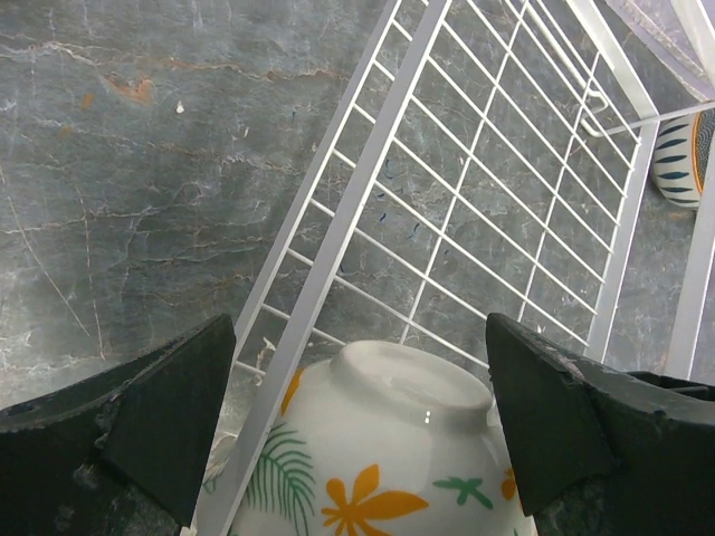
Tell me the along-axis distance from the gripper's tips to the dark-striped bowl at <679, 156>. Tell me briefly.

Roughly 0.276 meters ahead of the tips.

Lateral shift needed to align the end effector with the dark-striped bowl at <679, 156>? Tell me briefly.

Should be 0.319 meters right.

